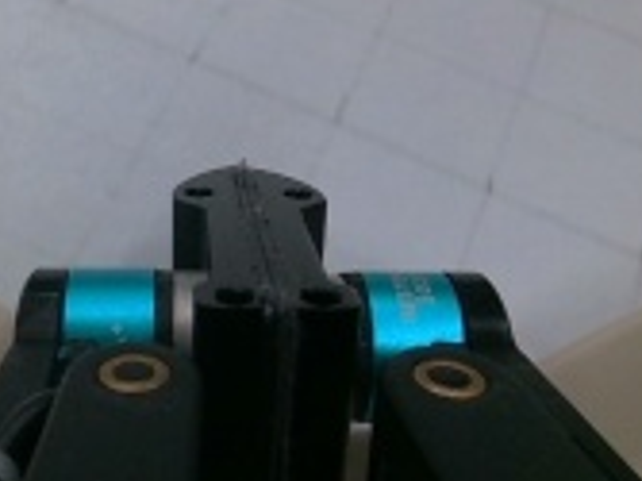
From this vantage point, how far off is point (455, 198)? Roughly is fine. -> 128 millimeters
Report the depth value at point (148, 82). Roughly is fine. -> 125 millimeters
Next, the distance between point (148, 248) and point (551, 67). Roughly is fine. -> 73 millimeters
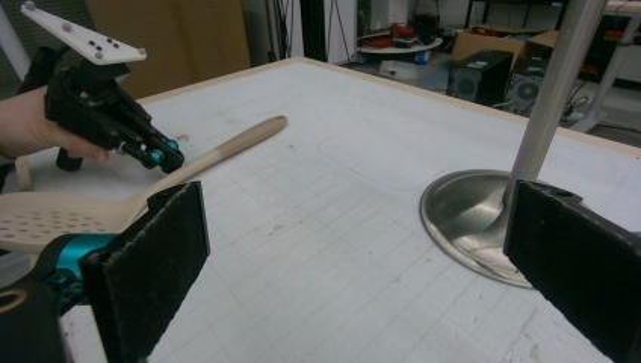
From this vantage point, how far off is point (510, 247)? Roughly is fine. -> 92 millimeters
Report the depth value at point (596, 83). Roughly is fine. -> 2201 millimeters
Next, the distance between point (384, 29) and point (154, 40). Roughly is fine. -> 2011 millimeters
